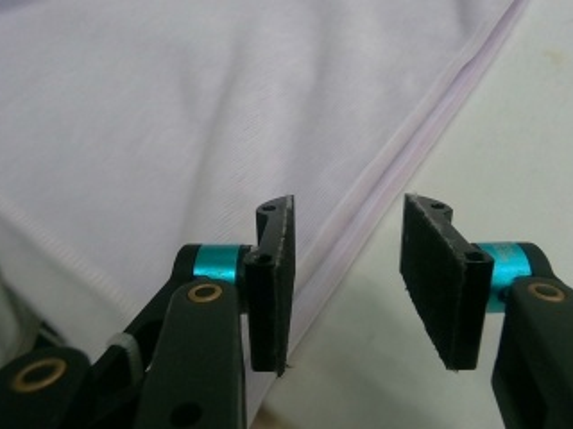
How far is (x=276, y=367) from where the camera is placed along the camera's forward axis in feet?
0.251

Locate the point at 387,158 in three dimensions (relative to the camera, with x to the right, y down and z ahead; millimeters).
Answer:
(41, -23, 157)

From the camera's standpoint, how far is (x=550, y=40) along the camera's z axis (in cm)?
18.1

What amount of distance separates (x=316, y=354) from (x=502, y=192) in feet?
0.296

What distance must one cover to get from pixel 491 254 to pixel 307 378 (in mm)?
68

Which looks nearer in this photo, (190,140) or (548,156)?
(548,156)

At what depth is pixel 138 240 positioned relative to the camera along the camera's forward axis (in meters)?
0.155

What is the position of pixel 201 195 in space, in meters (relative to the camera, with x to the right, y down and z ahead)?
(-0.035, -0.008, 0.162)

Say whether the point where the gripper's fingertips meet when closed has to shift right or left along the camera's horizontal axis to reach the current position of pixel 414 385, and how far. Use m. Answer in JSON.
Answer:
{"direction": "right", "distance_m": 0.022}

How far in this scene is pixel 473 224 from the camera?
135 mm

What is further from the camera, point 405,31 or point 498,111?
point 405,31

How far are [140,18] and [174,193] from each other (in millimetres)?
149

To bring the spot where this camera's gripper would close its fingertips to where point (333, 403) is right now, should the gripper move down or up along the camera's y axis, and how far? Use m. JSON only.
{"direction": "down", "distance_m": 0.048}

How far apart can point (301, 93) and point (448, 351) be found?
5.63 inches

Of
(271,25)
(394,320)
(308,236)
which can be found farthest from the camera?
(271,25)

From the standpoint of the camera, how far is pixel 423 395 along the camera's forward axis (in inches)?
4.27

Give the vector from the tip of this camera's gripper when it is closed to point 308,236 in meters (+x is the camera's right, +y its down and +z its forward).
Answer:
(-0.007, 0.002, 0.031)

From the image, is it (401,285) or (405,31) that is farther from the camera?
(405,31)

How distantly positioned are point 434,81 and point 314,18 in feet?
0.277

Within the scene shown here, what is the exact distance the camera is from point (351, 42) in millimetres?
203

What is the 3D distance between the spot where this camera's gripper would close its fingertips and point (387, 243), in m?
0.032

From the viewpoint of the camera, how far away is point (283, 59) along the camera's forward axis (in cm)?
20.3

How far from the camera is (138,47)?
23.1 cm

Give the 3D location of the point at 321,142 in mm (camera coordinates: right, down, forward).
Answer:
(15, -31, 168)

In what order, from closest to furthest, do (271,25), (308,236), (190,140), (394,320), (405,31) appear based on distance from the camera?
1. (394,320)
2. (308,236)
3. (190,140)
4. (405,31)
5. (271,25)

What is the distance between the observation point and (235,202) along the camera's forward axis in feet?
0.516

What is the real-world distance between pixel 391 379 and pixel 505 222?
0.069m
